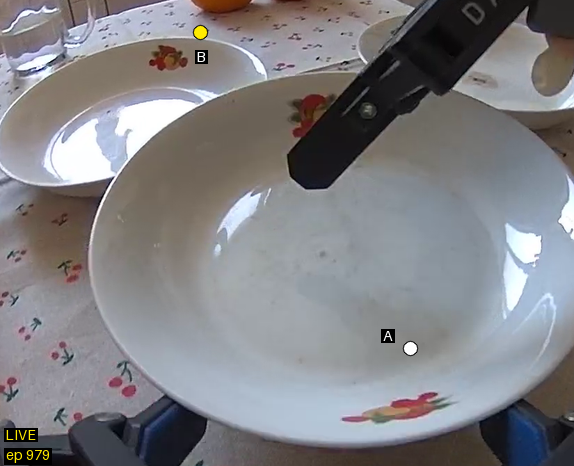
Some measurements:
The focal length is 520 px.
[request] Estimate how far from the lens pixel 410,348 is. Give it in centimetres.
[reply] 15.6
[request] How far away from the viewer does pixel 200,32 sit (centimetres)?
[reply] 47.4
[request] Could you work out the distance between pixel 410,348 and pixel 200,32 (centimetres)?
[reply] 41.3
